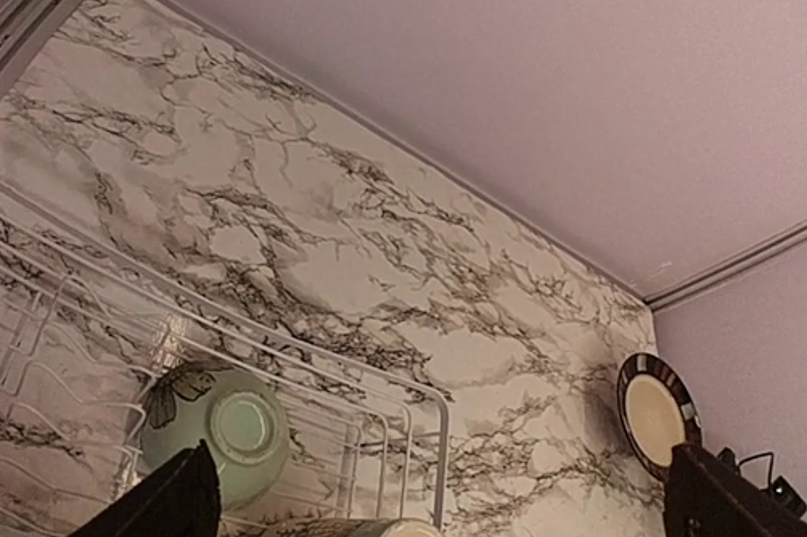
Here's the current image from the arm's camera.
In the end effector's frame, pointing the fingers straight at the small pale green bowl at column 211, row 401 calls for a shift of 15.3 centimetres left and 17.2 centimetres down.
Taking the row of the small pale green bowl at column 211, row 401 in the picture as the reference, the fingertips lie below it.
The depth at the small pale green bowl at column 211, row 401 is 32.9 centimetres.
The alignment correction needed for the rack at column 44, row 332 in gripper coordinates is 29.7 centimetres left and 13.9 centimetres down.
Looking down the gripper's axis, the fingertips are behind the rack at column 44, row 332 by 19.5 centimetres.
